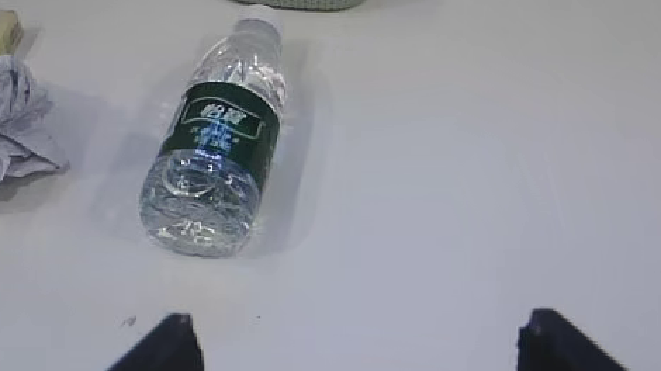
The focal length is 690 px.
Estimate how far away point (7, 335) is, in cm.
35.4
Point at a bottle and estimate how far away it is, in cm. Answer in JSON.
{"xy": [203, 186], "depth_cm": 35.2}
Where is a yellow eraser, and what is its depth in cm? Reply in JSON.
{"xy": [3, 34], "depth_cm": 46.6}
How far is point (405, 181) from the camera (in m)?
0.43
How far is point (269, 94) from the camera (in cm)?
40.6
